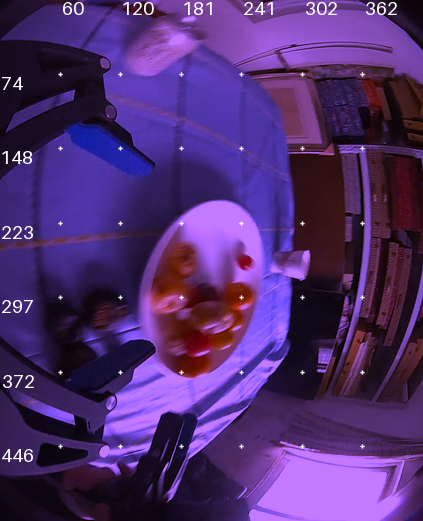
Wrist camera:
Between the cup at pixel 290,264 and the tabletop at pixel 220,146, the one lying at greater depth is the cup.
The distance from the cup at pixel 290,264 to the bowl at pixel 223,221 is 24.6 centimeters.
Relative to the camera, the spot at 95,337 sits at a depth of 17.6 centimeters.
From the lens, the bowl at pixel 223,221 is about 29.0 centimeters away.
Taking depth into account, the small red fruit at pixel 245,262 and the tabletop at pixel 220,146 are 20.0 centimeters apart.
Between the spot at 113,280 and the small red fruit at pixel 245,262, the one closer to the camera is the spot at 113,280.
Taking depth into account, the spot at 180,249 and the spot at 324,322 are 125.2 centimeters apart.
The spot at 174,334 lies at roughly 21.4 centimeters from the camera.
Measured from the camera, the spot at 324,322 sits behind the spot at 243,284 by 78.1 centimeters.
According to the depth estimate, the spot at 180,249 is 21.4 centimeters from the camera.
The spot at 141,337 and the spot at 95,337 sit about 6.1 centimeters from each other.
